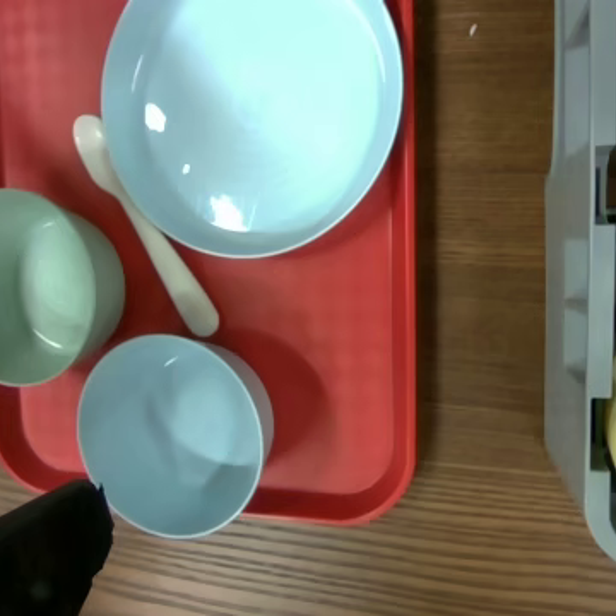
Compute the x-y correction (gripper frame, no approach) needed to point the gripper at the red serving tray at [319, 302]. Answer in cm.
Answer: 2.9 cm left, then 6.6 cm down
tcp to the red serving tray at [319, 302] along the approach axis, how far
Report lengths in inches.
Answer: 9.3 in
